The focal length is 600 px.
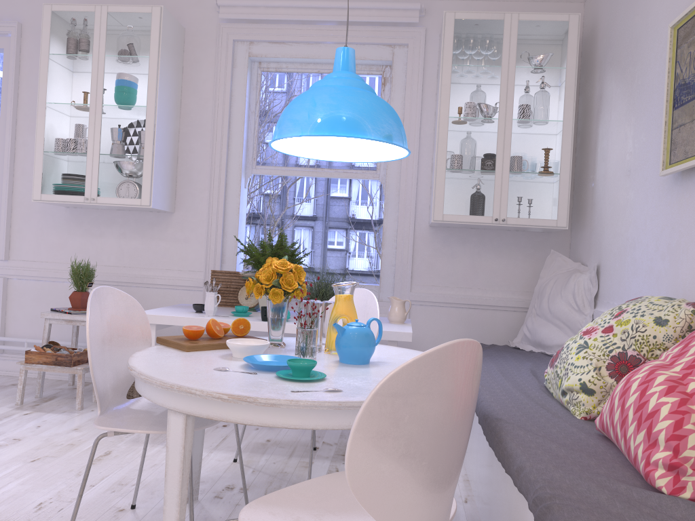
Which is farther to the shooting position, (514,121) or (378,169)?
(378,169)

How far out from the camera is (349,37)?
4164 millimetres

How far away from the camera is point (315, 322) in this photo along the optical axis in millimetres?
2210

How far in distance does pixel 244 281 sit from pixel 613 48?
259cm

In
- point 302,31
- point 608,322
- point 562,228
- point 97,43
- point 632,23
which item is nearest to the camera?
point 608,322

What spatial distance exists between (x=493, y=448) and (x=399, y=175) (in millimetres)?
2589

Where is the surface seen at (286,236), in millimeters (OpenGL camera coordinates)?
(-373, 146, -3652)

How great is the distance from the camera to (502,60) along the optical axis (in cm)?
368

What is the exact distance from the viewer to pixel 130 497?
2.35 m

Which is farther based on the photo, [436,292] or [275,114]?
[275,114]

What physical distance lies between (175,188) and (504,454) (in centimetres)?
322

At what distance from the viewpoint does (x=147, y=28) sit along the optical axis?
12.8 ft

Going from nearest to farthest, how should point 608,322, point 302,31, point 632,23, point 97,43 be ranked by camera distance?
point 608,322 → point 632,23 → point 97,43 → point 302,31

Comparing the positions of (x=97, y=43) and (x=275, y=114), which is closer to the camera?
(x=97, y=43)

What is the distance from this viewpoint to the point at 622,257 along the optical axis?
305 centimetres

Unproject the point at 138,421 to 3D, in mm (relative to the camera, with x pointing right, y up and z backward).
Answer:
(-662, -510, -1903)

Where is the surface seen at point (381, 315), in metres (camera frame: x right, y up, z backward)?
(0.23, -0.38, -4.13)

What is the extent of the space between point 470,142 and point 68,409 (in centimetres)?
288

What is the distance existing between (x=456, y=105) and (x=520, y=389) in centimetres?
192

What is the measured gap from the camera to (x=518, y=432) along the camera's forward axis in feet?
6.04

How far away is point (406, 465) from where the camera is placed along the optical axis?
1072 mm

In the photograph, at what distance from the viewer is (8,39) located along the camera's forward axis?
4451 millimetres

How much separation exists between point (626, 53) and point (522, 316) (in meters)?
1.73
